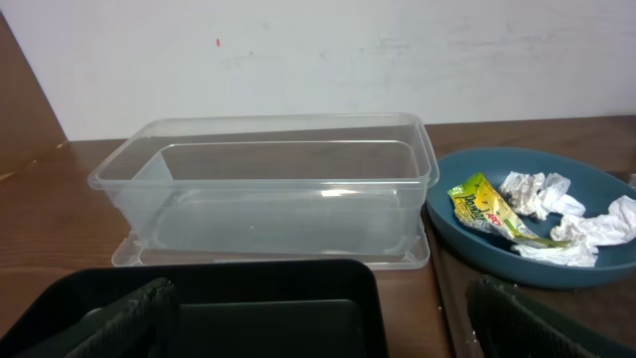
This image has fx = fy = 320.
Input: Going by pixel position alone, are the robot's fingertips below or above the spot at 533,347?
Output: Above
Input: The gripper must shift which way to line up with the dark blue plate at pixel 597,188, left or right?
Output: Right
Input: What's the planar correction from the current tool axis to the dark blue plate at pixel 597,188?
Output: Right: 0.292 m and down: 0.084 m
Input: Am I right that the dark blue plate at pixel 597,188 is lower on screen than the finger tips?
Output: No
